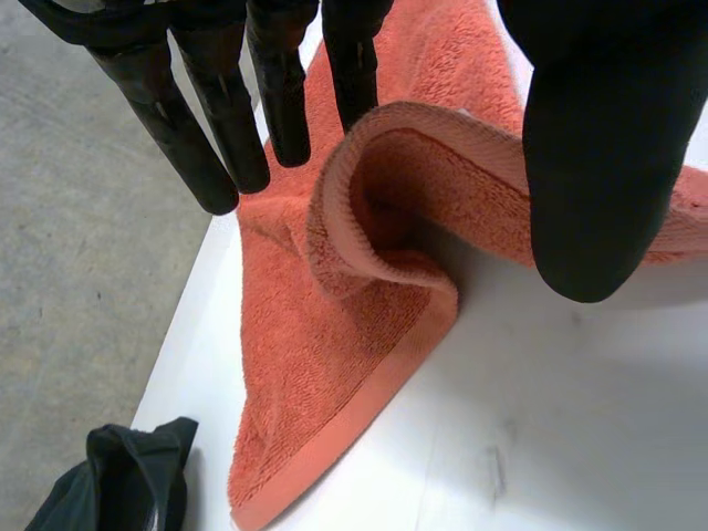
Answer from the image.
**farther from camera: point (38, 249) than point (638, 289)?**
yep

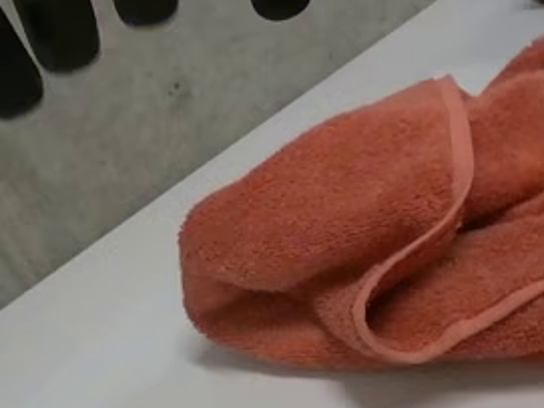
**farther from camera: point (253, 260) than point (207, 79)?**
nope

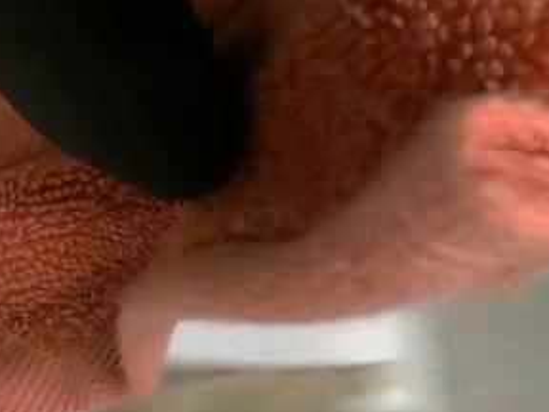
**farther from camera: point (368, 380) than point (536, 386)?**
nope

